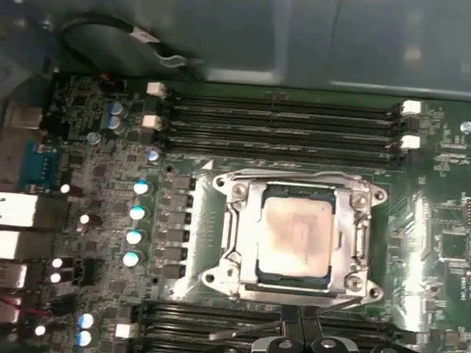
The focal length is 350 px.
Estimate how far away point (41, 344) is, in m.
0.196
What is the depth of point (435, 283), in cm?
19.7
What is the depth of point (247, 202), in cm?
20.0
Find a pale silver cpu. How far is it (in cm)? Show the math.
Location: (298, 227)
Endpoints: (223, 233), (369, 241)
Size in the image = sqrt((369 - 223)^2 + (241 - 233)^2) = 146 px
Physical size: about 8.3 cm
Distance from the camera = focal length * physical size / size in the image = 350 * 8.3 / 146 = 19.9 cm
